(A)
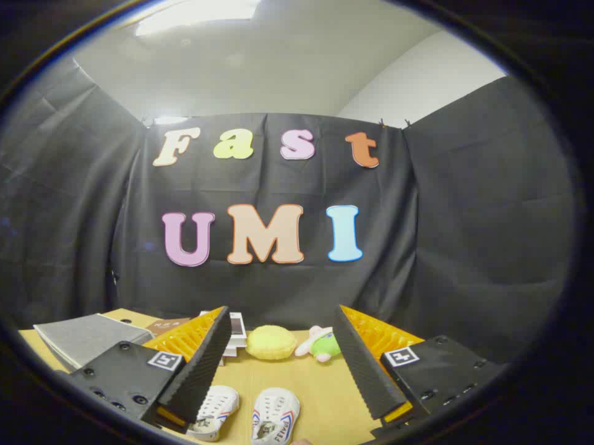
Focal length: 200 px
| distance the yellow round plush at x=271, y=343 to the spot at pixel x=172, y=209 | 92.8 cm |
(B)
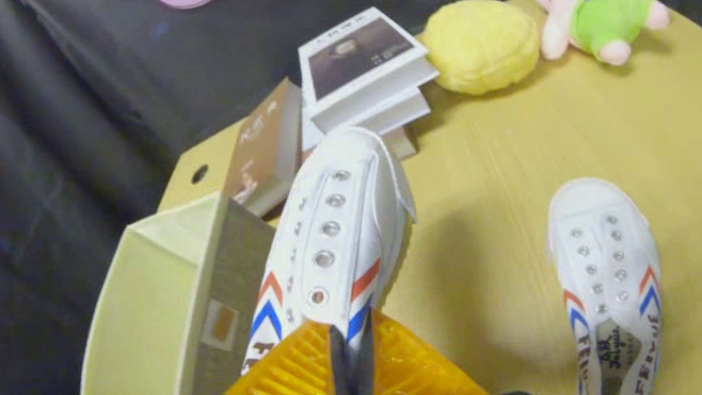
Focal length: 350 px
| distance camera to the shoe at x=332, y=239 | 14.6 cm |
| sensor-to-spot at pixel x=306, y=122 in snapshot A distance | 119.0 cm |
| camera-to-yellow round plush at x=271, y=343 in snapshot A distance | 49.5 cm |
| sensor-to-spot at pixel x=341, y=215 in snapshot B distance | 15.2 cm |
